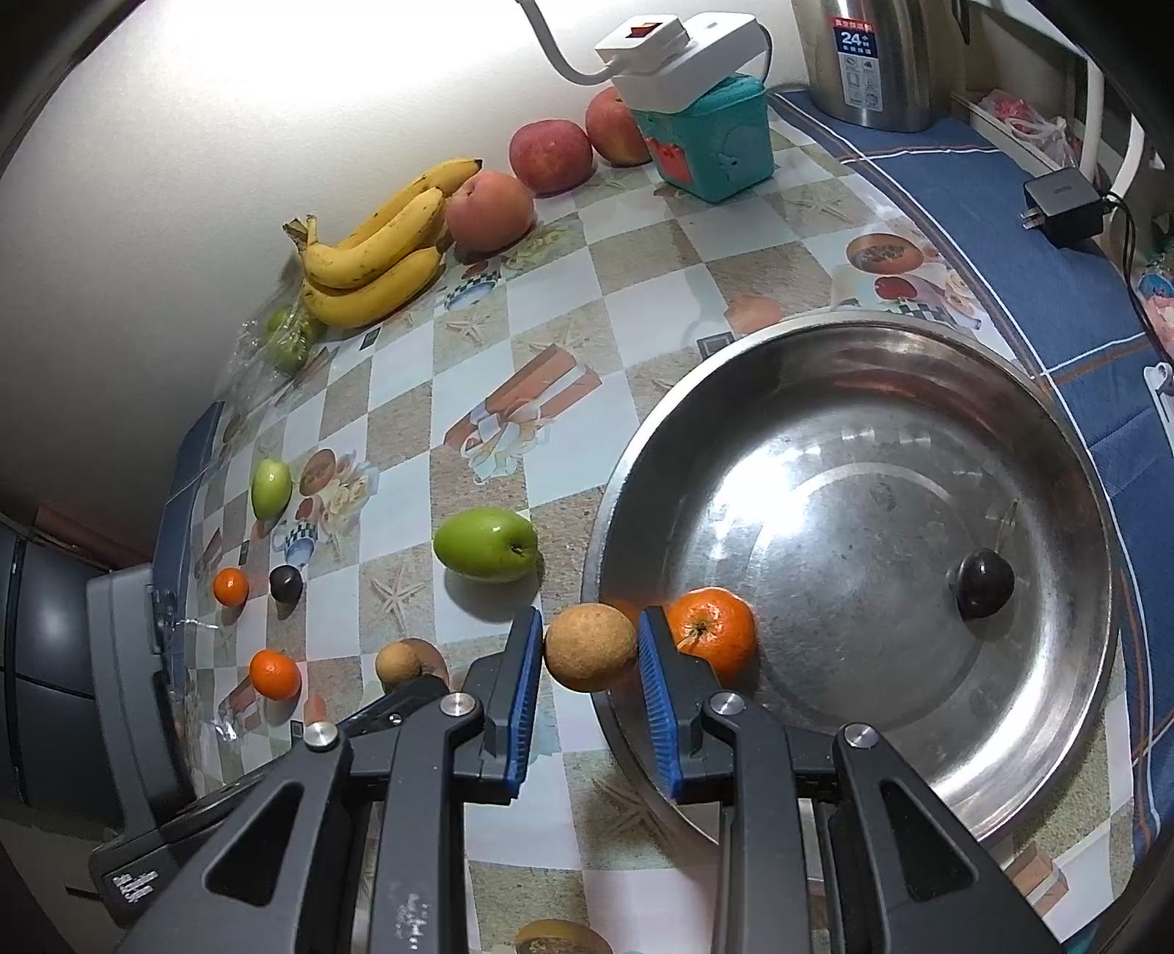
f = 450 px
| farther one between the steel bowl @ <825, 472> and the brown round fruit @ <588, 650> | The steel bowl. |
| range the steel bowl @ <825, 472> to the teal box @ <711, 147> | 0.22 m. |
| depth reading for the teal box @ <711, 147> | 0.22 m. |
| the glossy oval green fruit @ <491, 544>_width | 0.03 m. |
